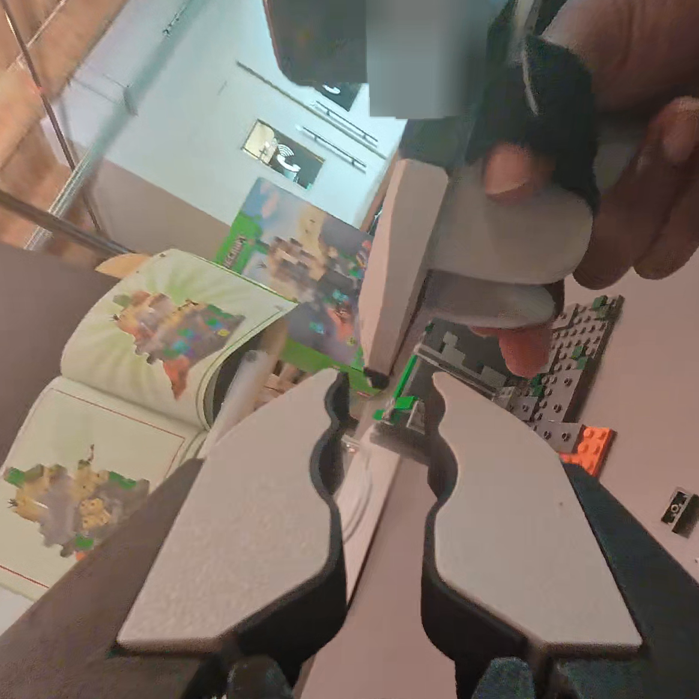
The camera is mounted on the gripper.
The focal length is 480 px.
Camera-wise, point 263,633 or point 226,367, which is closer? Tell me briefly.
For point 263,633 versus point 226,367, closer to the camera is point 263,633.
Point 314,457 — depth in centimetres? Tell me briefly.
Point 314,457 appears at a camera distance of 9.2 centimetres.
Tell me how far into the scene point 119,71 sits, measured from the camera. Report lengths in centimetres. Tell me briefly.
From the viewpoint of this photo, point 119,71 is 476.6 centimetres away.
